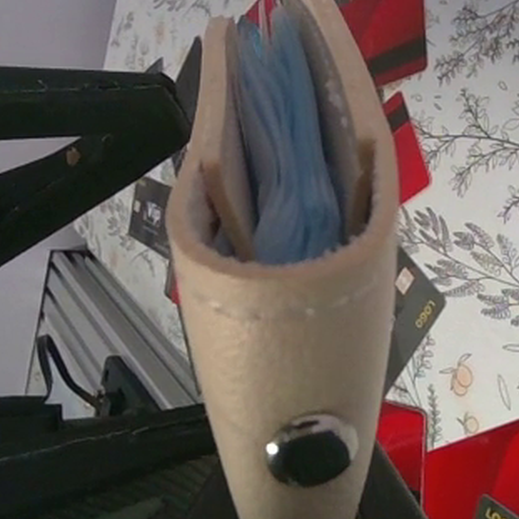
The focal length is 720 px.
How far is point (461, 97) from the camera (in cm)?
32.1
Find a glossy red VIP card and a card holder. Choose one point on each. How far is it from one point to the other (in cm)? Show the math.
Glossy red VIP card: pixel (416, 177), depth ≈ 34.0 cm
Card holder: pixel (287, 322), depth ≈ 4.7 cm
Difference in the image plane ≈ 6.2 cm
Depth difference = 34.0 - 4.7 = 29.3 cm
Distance = √(difference in the image plane² + depth difference²) = √(6.2² + 29.3²) = 29.9 cm
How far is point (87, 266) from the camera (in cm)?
70.6
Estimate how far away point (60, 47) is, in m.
0.70
